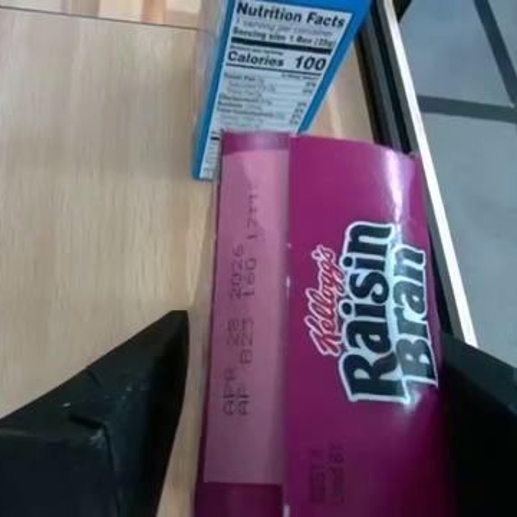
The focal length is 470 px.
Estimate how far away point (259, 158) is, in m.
0.086
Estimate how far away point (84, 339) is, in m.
0.185
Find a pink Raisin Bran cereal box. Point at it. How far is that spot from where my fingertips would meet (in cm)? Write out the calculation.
Where the fingertips would meet: pixel (297, 335), depth ≈ 10.9 cm
Pink Raisin Bran cereal box: pixel (364, 418), depth ≈ 7.1 cm
Ahead = object depth - fingertip depth = 7.1 - 10.9 = -3.8 cm
Right of the fingertips ≈ 0.7 cm
Down from the fingertips ≈ 0.6 cm
Total distance = sqrt(ahead^2 + right^2 + down^2) = sqrt((-3.8)^2 + 0.7^2 + 0.6^2) = 3.9 cm
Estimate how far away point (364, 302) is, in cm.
7.8
